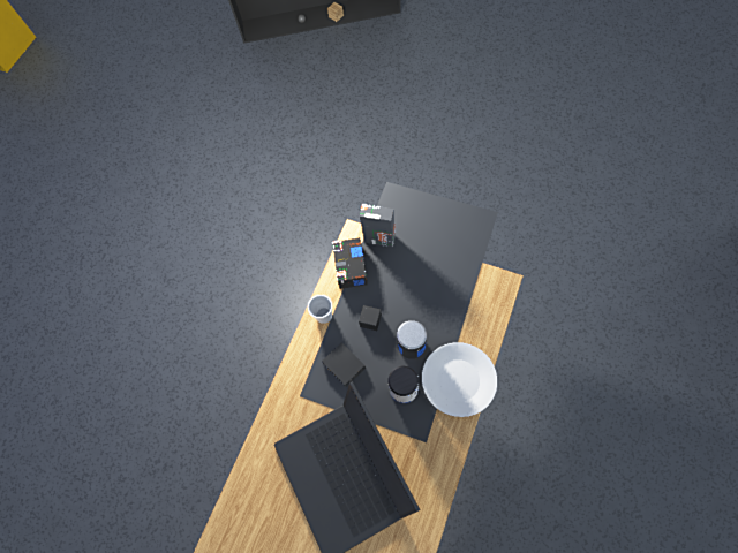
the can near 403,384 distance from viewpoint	4.2 ft
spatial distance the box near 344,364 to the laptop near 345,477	0.9 ft
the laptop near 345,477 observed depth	4.3 ft
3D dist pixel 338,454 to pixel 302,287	3.7 ft
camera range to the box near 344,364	4.6 ft
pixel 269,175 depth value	8.5 ft
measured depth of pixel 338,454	4.3 ft
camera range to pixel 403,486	3.7 ft
